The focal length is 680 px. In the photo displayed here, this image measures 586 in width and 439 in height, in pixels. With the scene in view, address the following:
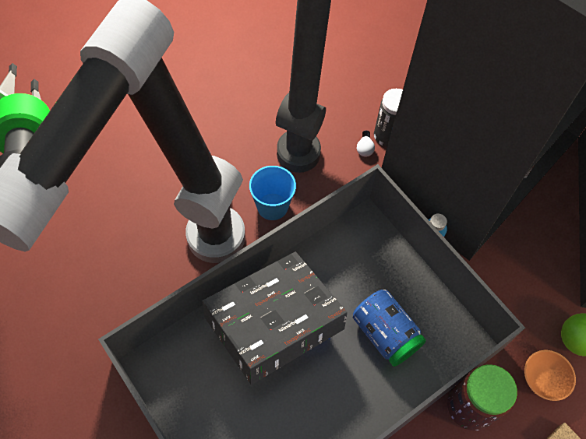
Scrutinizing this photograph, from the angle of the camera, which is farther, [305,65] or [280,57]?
[280,57]

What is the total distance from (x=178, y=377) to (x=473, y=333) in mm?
552

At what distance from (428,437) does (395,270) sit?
318 mm

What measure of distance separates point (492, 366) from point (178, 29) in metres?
1.034

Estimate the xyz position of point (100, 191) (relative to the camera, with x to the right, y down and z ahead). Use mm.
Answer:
(-394, -58, 1390)

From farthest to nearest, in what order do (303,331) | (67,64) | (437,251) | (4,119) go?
(67,64)
(437,251)
(303,331)
(4,119)

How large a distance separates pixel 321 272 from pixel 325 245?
58 millimetres

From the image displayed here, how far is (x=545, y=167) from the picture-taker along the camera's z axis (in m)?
1.436

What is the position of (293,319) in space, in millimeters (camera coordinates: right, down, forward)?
(1, 169, 1143)

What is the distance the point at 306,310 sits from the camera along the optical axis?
1155 mm

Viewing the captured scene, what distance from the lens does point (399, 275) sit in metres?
1.320

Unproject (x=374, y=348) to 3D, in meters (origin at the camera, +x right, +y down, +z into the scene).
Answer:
(0.151, 0.238, 1.251)

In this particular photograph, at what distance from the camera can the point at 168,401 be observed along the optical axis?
119.6cm

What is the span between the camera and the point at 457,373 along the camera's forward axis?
4.048ft

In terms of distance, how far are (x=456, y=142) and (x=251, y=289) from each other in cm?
42.7

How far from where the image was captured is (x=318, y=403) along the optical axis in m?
1.202

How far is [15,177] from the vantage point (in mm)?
850

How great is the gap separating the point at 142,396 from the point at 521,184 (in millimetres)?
867

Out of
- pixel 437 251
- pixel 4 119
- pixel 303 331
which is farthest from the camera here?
pixel 437 251

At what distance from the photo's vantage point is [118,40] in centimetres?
85.5

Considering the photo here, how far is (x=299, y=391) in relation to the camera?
1210 mm

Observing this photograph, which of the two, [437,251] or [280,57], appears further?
[280,57]

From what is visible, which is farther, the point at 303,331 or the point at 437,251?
the point at 437,251
